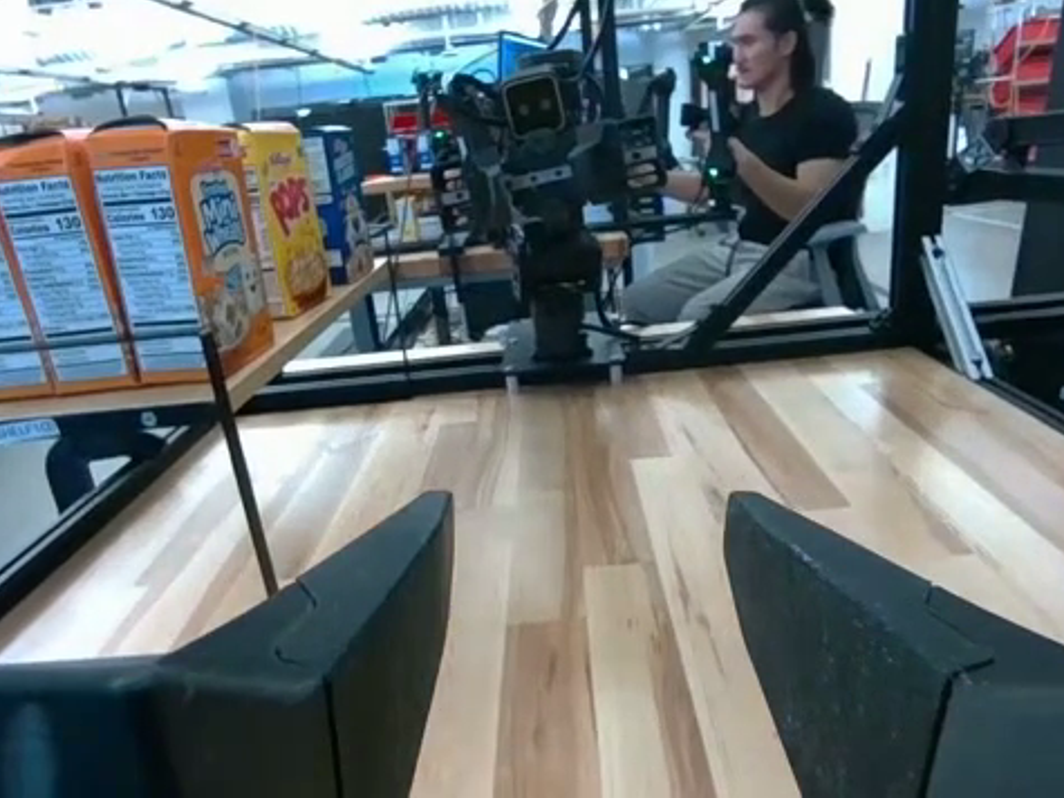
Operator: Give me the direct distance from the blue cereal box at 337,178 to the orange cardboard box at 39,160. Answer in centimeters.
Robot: It's about 28cm.
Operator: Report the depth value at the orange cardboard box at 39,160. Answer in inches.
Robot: Somewhere near 13in.
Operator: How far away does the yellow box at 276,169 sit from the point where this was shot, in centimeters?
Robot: The yellow box at 276,169 sits about 48cm away.
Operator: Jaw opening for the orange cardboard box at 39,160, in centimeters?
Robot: About 4cm.
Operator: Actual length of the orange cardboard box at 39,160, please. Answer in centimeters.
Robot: About 12cm.
